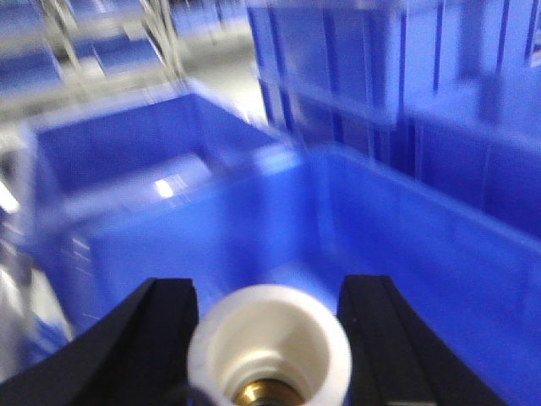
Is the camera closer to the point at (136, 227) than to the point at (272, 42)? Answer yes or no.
yes

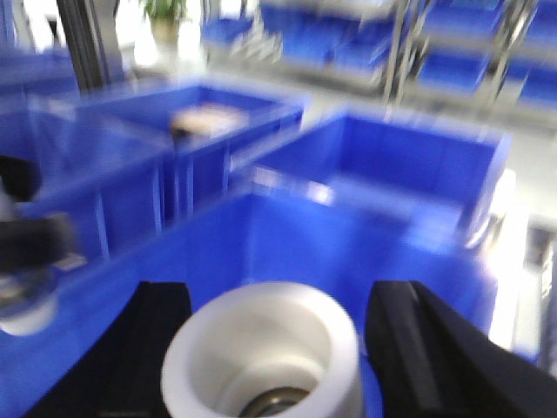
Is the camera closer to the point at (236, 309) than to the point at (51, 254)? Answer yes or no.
yes

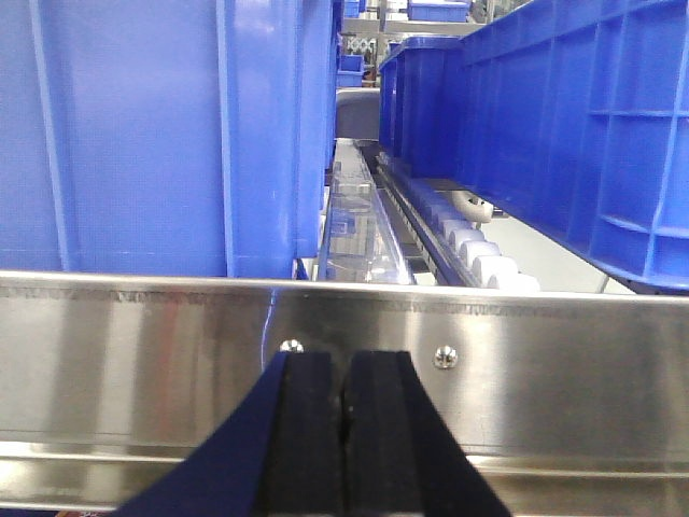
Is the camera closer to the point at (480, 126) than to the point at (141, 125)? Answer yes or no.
no

